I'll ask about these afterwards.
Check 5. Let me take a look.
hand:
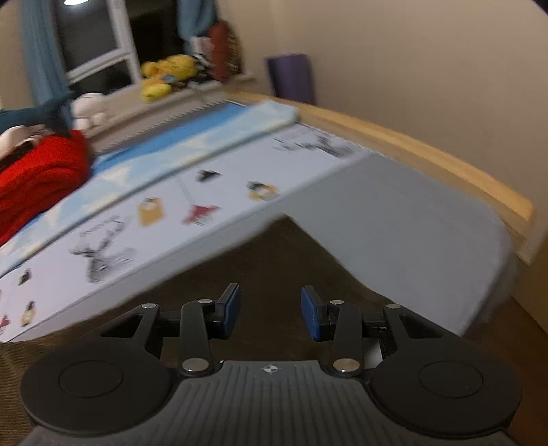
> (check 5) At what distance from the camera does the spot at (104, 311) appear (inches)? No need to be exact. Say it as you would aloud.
fourteen inches
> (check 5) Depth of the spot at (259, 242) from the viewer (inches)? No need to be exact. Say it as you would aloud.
sixteen inches
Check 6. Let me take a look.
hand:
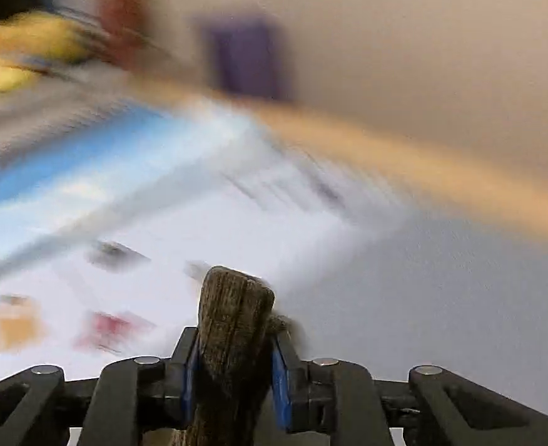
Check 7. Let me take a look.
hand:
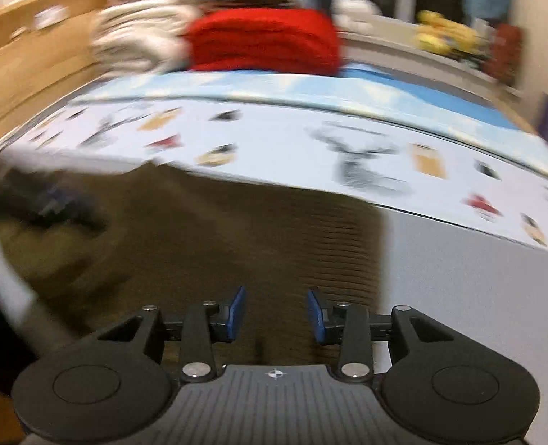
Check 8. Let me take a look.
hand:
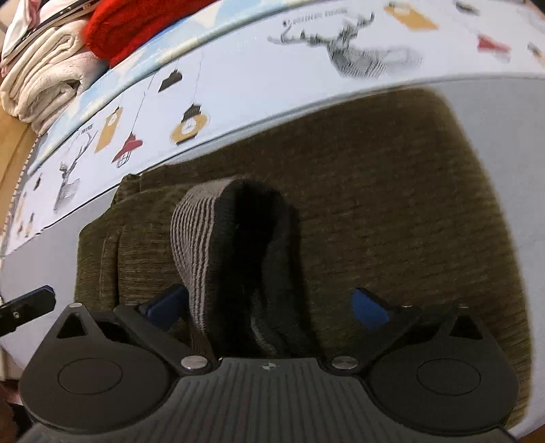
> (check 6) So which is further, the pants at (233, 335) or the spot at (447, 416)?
the pants at (233, 335)
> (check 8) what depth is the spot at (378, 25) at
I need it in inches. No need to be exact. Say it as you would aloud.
eleven inches
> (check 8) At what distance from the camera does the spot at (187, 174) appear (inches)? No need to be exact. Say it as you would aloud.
eight inches
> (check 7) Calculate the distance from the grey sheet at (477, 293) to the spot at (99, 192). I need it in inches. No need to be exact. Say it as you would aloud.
twenty-one inches
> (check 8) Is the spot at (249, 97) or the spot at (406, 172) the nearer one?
the spot at (406, 172)
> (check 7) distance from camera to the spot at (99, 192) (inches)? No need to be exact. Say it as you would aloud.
fourteen inches
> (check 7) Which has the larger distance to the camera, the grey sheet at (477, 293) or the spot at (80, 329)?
the grey sheet at (477, 293)
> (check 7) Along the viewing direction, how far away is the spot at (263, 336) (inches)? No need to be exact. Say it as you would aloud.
eight inches
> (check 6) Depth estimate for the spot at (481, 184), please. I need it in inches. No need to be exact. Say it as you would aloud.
twenty-three inches
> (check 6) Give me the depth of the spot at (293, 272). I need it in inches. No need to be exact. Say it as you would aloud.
twenty-two inches
